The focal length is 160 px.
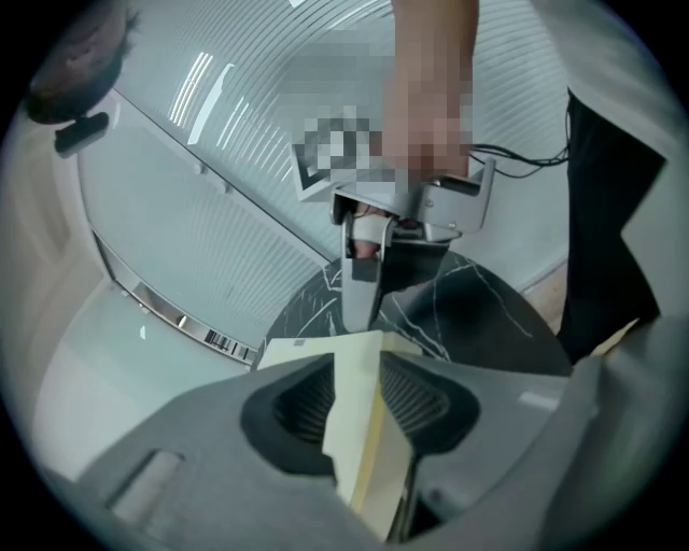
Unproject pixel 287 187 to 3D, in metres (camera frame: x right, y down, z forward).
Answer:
(-0.167, -0.230, 0.393)

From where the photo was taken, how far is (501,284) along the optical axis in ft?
0.423

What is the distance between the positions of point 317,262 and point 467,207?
455 millimetres

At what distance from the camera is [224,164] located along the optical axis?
334 mm

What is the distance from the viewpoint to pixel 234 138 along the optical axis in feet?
0.964

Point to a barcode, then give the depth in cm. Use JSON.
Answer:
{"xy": [221, 342], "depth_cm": 172.4}

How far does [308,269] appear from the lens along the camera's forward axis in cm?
57.6

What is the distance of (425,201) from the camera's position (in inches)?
4.67

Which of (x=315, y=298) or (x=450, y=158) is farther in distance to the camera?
(x=315, y=298)

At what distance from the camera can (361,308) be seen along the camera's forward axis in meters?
0.138

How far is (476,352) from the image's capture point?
4.53 inches

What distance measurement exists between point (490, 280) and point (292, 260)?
54.3 centimetres

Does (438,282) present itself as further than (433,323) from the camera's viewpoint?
Yes

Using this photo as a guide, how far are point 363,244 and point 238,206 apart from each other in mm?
479

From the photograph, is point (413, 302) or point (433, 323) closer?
point (433, 323)

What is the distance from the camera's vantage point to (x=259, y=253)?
53.2cm

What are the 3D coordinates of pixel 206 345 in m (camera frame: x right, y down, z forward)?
(-1.675, 0.853, 1.436)

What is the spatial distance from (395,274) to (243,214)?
0.495 metres
